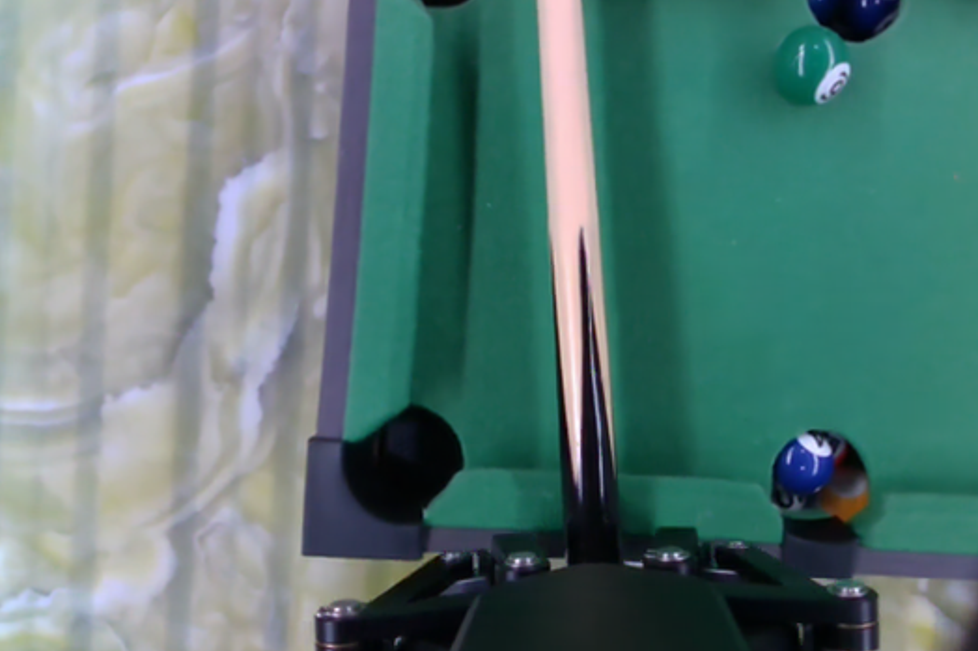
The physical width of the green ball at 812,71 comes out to 0.024m.
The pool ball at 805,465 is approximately 0.020m in width.
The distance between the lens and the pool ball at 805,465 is 0.302m.
